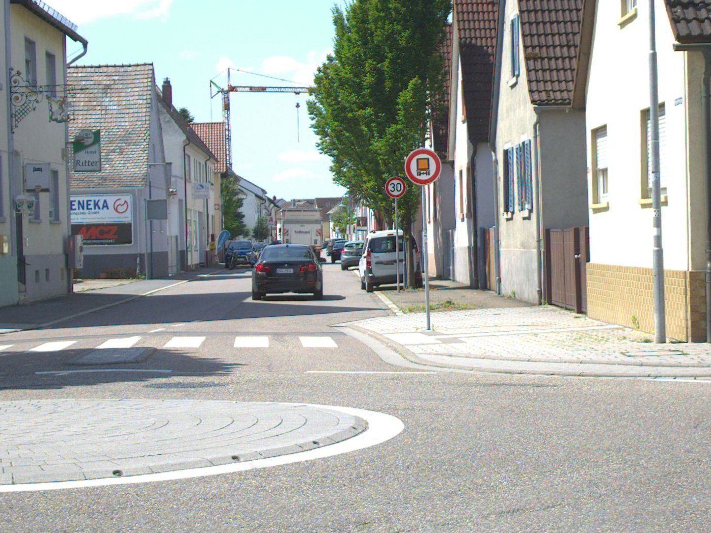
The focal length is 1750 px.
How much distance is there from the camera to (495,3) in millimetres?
51602

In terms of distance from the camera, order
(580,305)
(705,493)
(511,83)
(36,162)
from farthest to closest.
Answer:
(36,162), (511,83), (580,305), (705,493)

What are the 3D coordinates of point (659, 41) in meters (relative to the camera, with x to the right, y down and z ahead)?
(4.32, -3.17, 24.67)

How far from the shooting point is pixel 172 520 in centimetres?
913

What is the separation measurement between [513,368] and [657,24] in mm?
7046

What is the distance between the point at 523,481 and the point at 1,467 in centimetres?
321

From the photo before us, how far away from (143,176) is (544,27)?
127ft

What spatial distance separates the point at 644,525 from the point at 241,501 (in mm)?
2276

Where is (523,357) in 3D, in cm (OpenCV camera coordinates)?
(202, 108, 2101)

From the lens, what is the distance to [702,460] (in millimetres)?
11081

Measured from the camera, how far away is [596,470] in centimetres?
1066

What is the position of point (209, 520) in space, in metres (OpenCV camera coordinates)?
(-0.76, 1.31, 9.11)

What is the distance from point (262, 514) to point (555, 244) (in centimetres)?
2698

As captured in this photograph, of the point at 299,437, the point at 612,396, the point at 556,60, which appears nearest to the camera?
the point at 299,437

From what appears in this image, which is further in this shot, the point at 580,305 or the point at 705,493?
the point at 580,305

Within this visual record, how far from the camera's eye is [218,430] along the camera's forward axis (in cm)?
1259

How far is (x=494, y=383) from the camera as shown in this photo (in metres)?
17.8

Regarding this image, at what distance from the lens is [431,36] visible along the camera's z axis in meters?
48.0

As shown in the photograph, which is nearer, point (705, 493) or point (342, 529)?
point (342, 529)

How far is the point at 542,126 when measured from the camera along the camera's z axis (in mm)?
37569

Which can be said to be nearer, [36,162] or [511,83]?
[511,83]

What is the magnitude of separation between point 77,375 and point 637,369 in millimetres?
6207

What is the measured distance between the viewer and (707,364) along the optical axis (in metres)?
19.4
